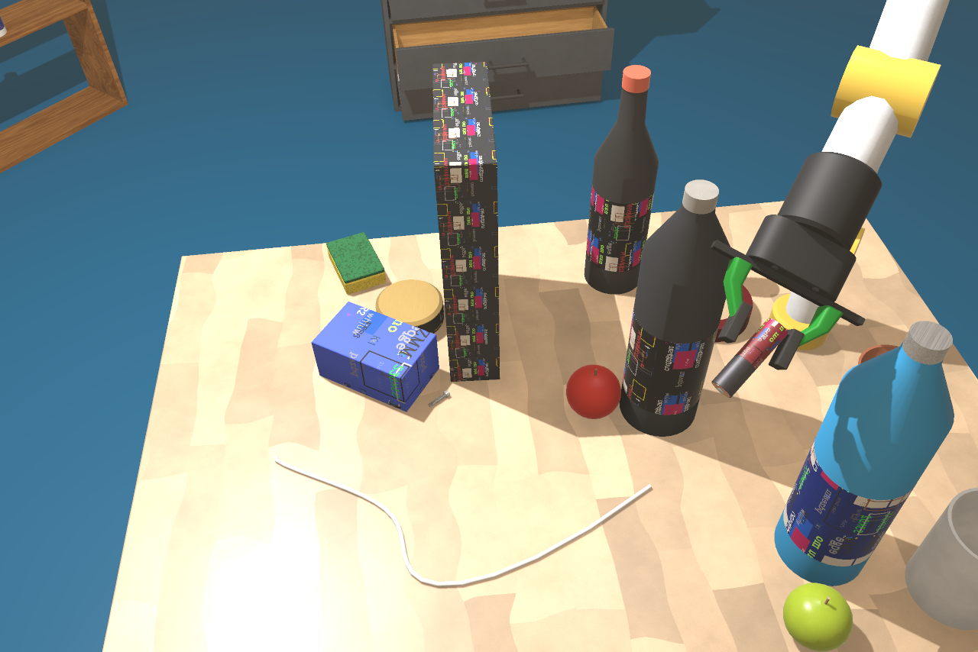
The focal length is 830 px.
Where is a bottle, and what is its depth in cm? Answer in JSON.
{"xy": [622, 192], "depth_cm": 98.2}
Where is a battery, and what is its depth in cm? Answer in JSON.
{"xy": [749, 357], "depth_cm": 61.4}
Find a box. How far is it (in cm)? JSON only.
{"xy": [377, 355], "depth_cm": 95.2}
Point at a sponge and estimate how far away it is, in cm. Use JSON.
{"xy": [356, 263], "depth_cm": 111.4}
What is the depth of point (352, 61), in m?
2.756
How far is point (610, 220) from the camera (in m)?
1.016
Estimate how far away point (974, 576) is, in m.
0.725
